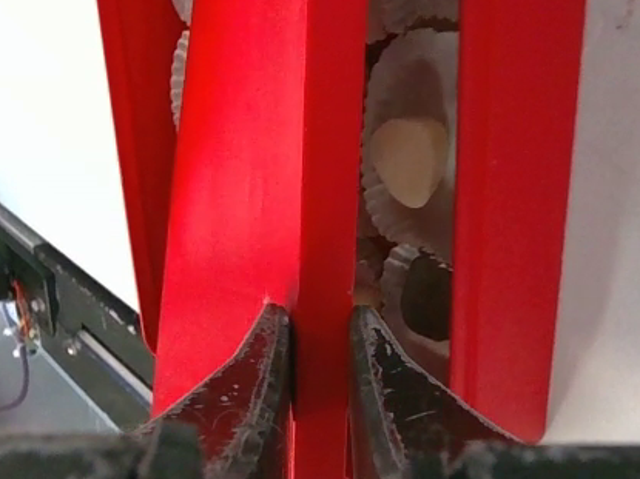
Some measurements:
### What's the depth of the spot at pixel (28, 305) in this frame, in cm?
65.5 cm.

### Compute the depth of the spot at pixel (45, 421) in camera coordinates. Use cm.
74.1 cm.

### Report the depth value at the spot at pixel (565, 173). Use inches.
8.2 in.

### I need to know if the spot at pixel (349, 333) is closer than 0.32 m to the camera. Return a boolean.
True

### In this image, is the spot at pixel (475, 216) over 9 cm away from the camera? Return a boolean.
True

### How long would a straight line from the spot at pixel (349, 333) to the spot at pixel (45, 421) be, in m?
0.712 m.

